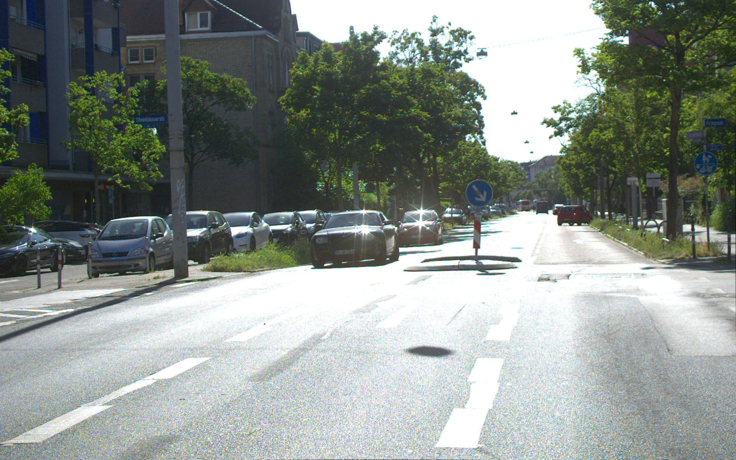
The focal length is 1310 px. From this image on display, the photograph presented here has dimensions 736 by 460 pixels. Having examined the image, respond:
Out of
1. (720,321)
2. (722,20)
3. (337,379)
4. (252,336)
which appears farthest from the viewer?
(722,20)

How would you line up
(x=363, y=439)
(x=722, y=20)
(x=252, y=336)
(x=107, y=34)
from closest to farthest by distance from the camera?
1. (x=363, y=439)
2. (x=252, y=336)
3. (x=722, y=20)
4. (x=107, y=34)

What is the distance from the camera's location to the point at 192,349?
13.5 metres

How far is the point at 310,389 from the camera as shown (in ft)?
35.2

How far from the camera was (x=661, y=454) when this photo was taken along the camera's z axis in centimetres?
801

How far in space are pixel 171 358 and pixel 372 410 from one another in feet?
12.7

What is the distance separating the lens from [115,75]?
62107 mm

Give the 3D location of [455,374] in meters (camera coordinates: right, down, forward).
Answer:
(0.79, 1.30, 11.53)

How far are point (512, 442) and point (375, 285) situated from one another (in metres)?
15.4

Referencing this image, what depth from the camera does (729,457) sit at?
25.9 feet

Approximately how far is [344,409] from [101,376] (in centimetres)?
322

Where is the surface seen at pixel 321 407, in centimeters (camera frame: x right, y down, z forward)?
(-33, 137, 992)

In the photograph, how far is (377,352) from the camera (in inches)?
516

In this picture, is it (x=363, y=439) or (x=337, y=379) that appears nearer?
(x=363, y=439)

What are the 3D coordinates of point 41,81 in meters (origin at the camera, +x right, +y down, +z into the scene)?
(-15.84, -6.97, 64.30)

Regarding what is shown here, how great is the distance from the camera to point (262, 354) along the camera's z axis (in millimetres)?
13009

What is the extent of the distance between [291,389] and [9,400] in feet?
7.57

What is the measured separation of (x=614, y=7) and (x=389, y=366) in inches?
1085

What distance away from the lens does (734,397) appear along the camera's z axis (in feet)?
33.7

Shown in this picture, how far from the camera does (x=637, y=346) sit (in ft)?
44.5

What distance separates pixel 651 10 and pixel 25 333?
2369cm

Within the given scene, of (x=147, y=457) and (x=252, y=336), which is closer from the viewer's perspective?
(x=147, y=457)
